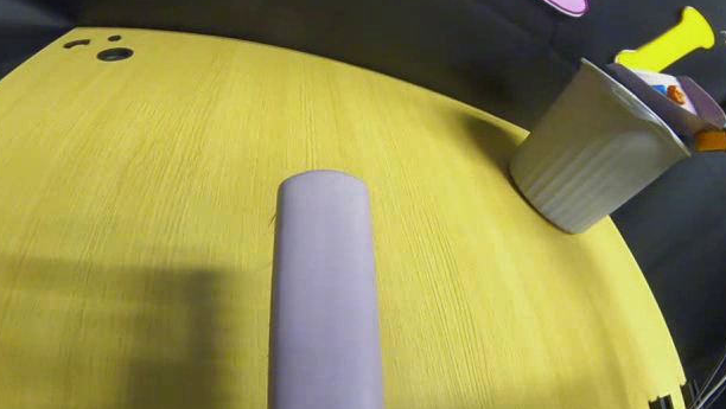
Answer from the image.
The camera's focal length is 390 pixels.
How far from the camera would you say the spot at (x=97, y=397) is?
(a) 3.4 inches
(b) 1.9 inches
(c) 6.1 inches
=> c
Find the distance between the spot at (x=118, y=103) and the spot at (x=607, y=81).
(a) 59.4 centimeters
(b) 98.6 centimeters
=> a
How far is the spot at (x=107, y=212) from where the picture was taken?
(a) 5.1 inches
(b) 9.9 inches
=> b
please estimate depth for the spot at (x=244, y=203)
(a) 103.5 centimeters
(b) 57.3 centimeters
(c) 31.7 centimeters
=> c
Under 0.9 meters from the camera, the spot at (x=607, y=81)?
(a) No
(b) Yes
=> b
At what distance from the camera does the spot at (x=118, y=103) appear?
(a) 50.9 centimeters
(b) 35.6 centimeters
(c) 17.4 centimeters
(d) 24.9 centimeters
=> b
